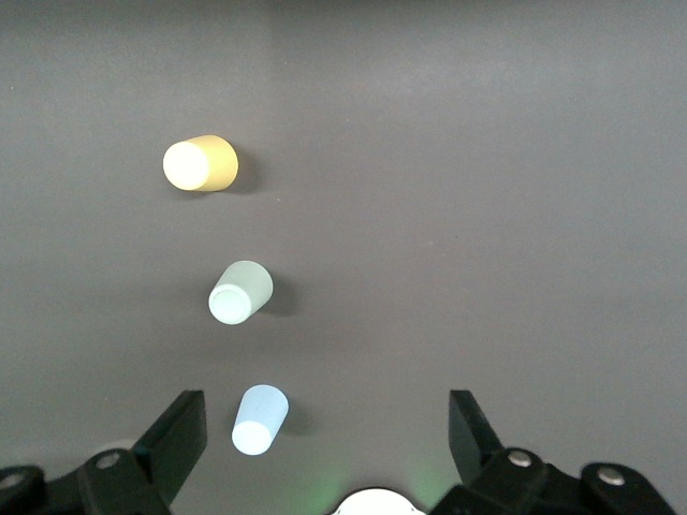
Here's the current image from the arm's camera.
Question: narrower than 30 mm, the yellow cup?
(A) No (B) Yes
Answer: A

